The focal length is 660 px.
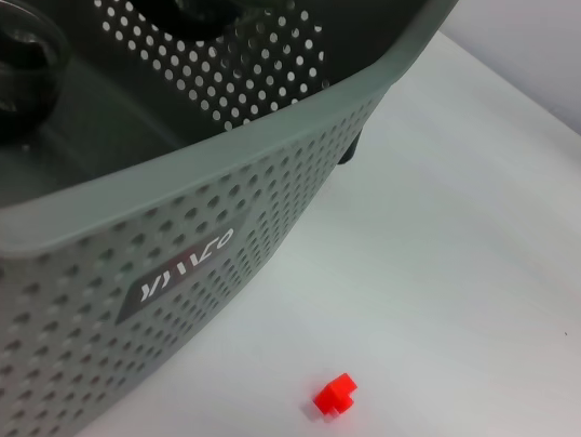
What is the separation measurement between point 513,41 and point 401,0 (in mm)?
587

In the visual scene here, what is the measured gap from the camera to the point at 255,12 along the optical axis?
1.197ft

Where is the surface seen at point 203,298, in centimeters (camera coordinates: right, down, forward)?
(-3.4, 3.1, 25.4)

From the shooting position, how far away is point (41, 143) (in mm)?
362

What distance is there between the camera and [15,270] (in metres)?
0.125

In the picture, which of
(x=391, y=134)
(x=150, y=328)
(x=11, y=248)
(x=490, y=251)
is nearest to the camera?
(x=11, y=248)

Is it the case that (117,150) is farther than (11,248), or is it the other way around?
(117,150)

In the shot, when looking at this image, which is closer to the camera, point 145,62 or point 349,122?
point 349,122

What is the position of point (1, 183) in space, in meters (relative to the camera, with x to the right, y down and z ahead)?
(-0.144, -0.017, 0.328)

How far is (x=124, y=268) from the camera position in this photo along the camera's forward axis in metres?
0.163

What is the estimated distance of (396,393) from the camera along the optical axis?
355 mm

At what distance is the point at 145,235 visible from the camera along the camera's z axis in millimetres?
159

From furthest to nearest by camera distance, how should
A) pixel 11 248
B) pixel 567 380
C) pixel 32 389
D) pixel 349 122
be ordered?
pixel 567 380 > pixel 349 122 > pixel 32 389 > pixel 11 248

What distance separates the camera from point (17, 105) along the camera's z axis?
0.338 m

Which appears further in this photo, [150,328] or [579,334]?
[579,334]

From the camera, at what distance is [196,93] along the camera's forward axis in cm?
40.0

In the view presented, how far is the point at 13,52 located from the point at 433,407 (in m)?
0.301

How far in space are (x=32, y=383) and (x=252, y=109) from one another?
0.793 ft

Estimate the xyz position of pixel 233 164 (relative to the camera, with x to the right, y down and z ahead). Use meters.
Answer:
(-0.013, -0.013, 0.154)

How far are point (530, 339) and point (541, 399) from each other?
5.2cm

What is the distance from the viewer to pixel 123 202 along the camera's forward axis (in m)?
0.127

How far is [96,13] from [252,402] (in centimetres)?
25.8

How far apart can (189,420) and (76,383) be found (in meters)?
0.096
